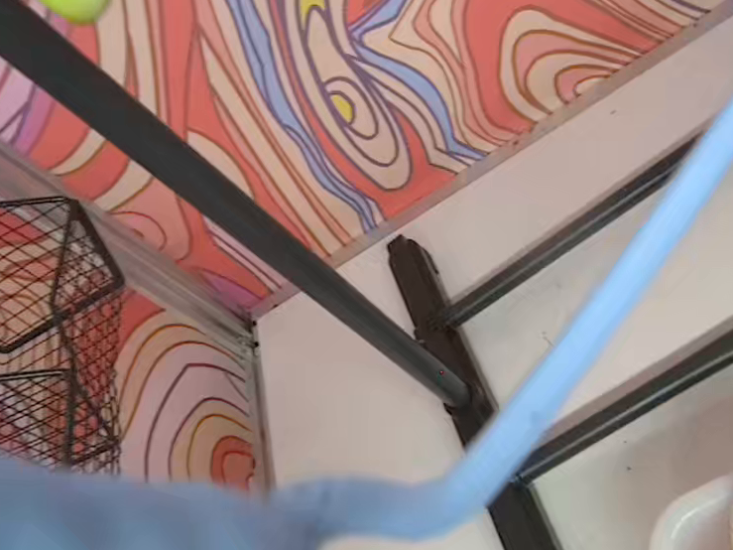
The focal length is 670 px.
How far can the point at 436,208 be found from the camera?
2.356ft

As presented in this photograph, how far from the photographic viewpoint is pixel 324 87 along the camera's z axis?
25.77 inches

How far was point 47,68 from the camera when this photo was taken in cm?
28.5

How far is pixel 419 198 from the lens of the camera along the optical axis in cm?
75.6

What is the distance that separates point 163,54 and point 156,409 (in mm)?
309

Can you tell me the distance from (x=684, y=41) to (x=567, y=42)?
0.116 metres

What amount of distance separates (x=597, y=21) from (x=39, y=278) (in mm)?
566

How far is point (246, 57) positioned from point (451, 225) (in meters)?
0.247

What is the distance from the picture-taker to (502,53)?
0.659 m

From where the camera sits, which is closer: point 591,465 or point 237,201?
point 237,201

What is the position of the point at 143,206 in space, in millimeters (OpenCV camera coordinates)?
(-223, -61, 704)

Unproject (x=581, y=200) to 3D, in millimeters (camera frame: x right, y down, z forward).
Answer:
(204, -64, 621)

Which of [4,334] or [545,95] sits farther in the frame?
[545,95]

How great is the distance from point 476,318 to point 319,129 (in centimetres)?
23.6

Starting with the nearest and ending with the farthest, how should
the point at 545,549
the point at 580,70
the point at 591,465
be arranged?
the point at 545,549, the point at 591,465, the point at 580,70

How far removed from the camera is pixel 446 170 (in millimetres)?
738

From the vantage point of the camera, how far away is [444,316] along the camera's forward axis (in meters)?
0.605

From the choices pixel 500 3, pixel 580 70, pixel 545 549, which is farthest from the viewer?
pixel 580 70

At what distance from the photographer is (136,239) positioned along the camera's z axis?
2.381ft

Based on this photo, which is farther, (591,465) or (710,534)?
(591,465)

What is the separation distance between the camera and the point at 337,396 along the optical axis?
0.672 meters

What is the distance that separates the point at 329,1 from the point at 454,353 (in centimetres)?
30.4

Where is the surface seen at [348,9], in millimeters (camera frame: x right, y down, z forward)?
(-12, -214, 609)
